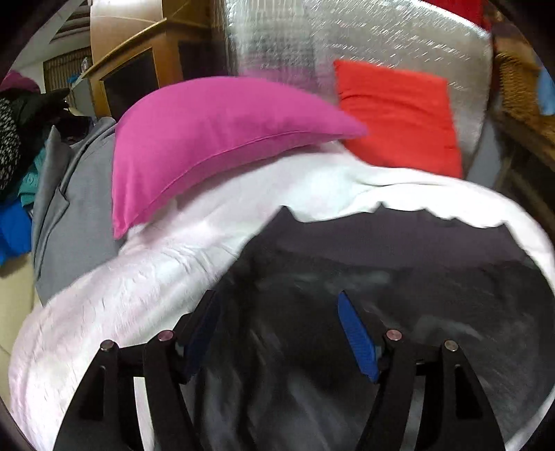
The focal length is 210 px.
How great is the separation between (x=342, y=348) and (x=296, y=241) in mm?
139

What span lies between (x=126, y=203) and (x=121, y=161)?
0.186ft

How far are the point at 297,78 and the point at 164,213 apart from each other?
613 mm

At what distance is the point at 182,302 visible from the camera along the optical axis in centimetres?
22.1

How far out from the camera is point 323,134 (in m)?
0.274

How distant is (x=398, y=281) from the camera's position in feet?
0.608

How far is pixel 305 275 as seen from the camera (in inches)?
8.00

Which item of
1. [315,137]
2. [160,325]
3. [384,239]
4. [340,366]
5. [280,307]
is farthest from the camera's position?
[315,137]

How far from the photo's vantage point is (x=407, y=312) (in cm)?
15.4

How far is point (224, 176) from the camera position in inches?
12.38

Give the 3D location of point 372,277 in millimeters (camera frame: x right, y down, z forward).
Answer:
(95, 38, 193)

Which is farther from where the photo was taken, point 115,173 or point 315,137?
point 315,137

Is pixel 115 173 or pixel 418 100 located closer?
pixel 115 173

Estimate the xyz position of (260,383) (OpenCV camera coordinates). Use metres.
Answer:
(-0.012, 0.105, 0.127)

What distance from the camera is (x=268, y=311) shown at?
6.69 inches

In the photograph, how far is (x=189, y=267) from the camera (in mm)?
265

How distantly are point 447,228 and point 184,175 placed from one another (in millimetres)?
368
